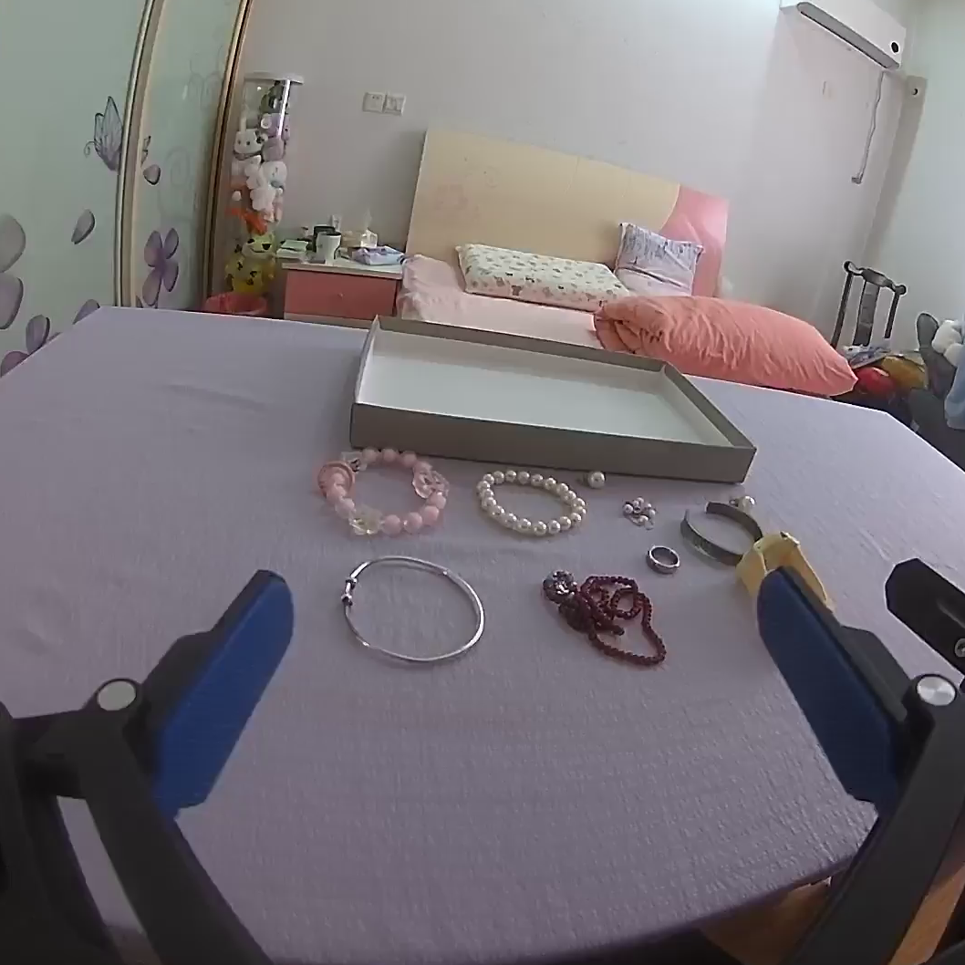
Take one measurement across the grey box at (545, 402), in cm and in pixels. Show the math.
Real size: about 34.2 cm
Edge pixels: (356, 380), (732, 424)
Apparent size = sqrt((732 - 356)^2 + (424 - 380)^2) = 379 px
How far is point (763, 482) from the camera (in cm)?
47.2
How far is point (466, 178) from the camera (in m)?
2.187
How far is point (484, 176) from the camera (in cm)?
220.1
